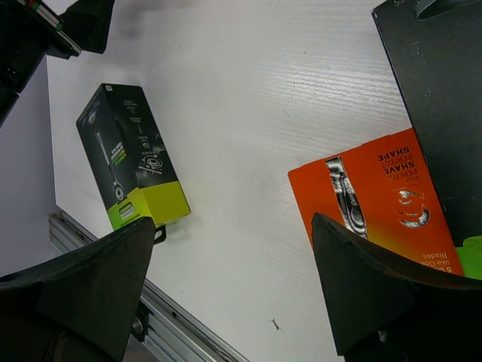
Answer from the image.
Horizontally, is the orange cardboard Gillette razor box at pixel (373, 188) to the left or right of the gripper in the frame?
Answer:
right
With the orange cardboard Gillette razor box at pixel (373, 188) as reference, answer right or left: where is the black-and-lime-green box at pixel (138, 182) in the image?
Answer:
left
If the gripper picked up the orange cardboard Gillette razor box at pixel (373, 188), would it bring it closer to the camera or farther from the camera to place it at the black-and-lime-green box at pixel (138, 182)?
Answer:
farther
